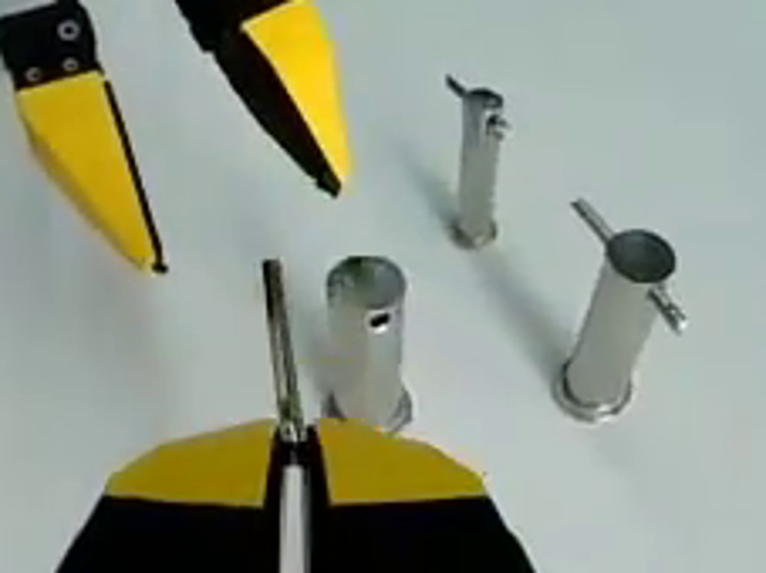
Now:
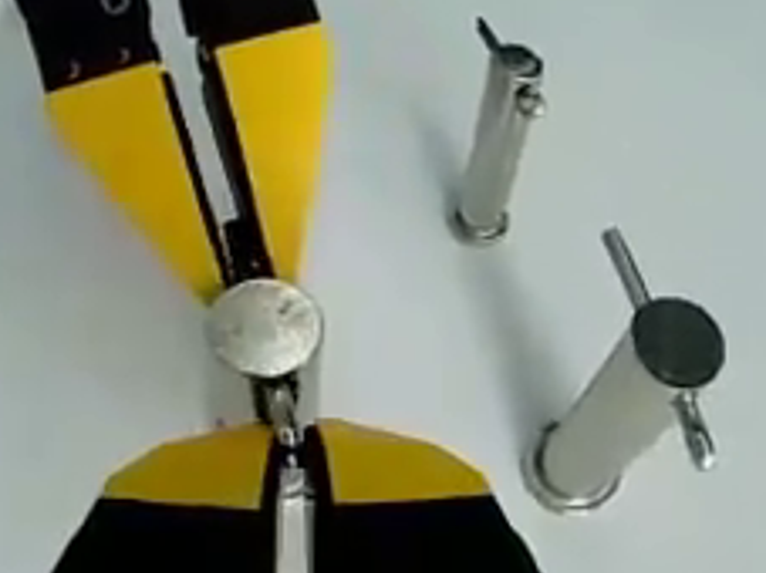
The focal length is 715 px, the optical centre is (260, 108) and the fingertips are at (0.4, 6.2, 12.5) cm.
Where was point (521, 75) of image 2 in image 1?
[488, 109]
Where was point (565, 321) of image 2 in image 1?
[557, 288]
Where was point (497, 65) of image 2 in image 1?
[468, 107]
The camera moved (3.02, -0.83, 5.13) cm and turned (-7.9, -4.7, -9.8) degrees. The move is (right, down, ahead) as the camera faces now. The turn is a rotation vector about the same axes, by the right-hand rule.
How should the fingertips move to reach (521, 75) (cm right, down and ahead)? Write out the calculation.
Same point in image 1: (488, 109)
Lens distortion: small
Corrected for the turn = (488, 109) rotated by (7.9, 4.7, 9.8) degrees = (561, 54)
Parallax in x = 561 - 521 = 40 px
Pixels from centre = 561 - 260 = 301 px
Depth = (focal length * move right - pixels from centre * move ahead) / parallax = (715 * 3.02 - 301 * 5.13) / 40 = (2159.3 - 1544.13) / 40 = 615.17 / 40 = 15.4 cm
Right of the camera ~ 5.9 cm
Down from the camera ~ -0.7 cm
Offset = (right, down, depth) - fingertips = (5.9, -0.7, 15.4) - (0.4, 6.2, 12.5) = (5.5, -6.9, 2.9) cm
Would the fingertips close on that exact spot? no
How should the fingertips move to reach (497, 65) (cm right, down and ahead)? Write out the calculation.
Same point in image 1: (468, 107)
Lens distortion: small
Corrected for the turn = (468, 107) rotated by (7.9, 4.7, 9.8) degrees = (540, 49)
Parallax in x = 540 - 497 = 43 px
Pixels from centre = 540 - 260 = 280 px
Depth = (focal length * move right - pixels from centre * move ahead) / parallax = (715 * 3.02 - 280 * 5.13) / 43 = (2159.3 - 1436.4) / 43 = 722.9 / 43 = 16.8 cm
Right of the camera ~ 5.8 cm
Down from the camera ~ -1.0 cm
Offset = (right, down, depth) - fingertips = (5.8, -1.0, 16.8) - (0.4, 6.2, 12.5) = (5.4, -7.2, 4.3) cm
Would the fingertips close on that exact spot? no
